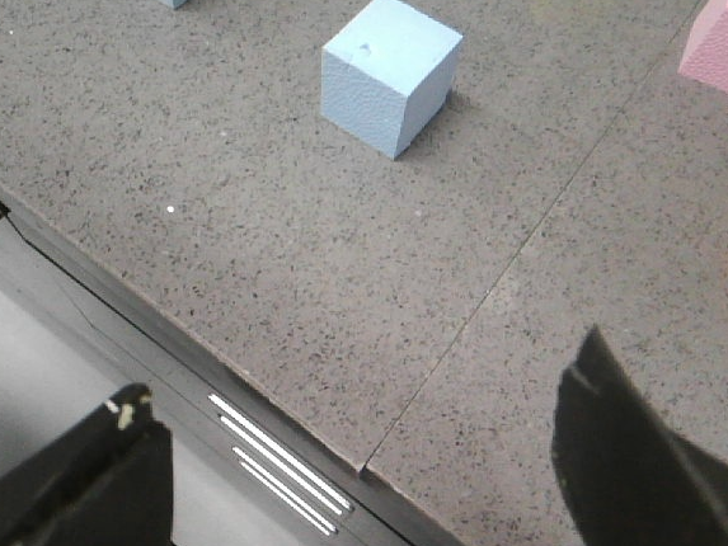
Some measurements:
From the look of it, the surface at (64,362) is 113 cm from the camera.
From the look of it, the surface at (235,287) is 35 cm from the camera.
From the look of it, the surface at (215,123) is 40 cm from the camera.
From the look of it, the surface at (564,144) is 41 cm from the camera.
From the look of it, the surface at (319,295) is 35 cm from the camera.
From the look of it, the surface at (87,175) is 37 cm from the camera.
From the look of it, the surface at (597,48) is 46 cm from the camera.
The straight-line distance between the surface at (215,123) and the surface at (87,175) is 8 cm.
